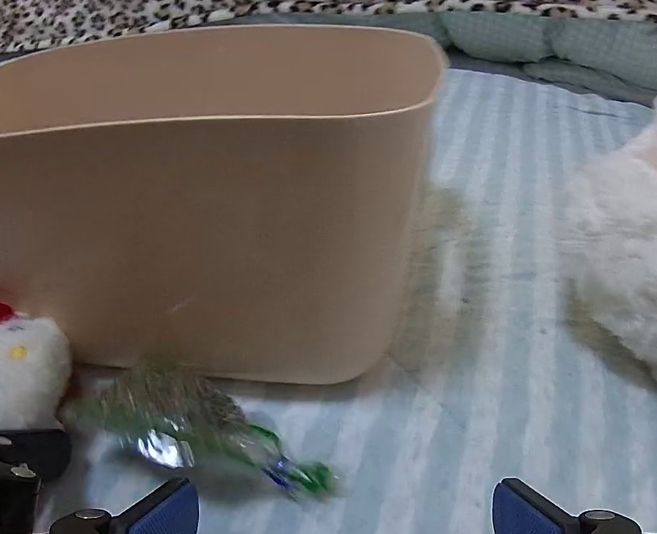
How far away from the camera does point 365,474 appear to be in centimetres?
19.0

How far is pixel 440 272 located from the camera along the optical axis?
0.289 metres

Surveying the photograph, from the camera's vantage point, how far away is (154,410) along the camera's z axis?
0.182m

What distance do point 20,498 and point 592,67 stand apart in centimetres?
78.6

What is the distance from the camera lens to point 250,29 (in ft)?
1.071

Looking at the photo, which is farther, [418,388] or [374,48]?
[374,48]

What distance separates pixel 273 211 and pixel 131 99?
24.4 centimetres

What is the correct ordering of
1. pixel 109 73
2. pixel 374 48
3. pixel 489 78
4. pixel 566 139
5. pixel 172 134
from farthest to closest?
pixel 489 78
pixel 566 139
pixel 109 73
pixel 374 48
pixel 172 134

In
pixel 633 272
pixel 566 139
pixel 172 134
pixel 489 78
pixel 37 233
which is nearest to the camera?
pixel 172 134

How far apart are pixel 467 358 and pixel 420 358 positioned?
0.021 metres

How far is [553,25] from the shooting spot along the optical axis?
620 millimetres

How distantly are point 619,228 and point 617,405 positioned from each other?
0.078 metres

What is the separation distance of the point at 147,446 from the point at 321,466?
0.063m

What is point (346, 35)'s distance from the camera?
318 mm

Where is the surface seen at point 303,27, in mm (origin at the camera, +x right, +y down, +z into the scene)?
(-17, -151, 321)

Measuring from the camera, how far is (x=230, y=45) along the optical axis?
33.1cm

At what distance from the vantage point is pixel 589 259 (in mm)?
216

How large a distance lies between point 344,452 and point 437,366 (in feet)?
0.199

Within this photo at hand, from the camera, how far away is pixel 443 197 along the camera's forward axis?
1.193 ft

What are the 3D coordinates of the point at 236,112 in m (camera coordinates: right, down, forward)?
(-0.061, -0.103, 0.349)

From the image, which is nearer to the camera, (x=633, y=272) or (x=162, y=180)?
(x=162, y=180)

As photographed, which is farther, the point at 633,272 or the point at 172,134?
the point at 633,272

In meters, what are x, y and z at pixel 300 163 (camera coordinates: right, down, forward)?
(-0.008, -0.030, 0.158)
